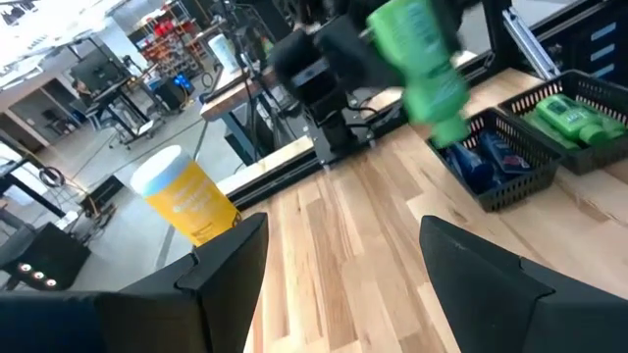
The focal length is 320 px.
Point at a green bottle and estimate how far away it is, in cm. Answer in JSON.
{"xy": [572, 121], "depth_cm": 39.6}
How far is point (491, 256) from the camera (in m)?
0.074
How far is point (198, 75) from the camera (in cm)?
548.9
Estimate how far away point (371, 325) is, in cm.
38.2
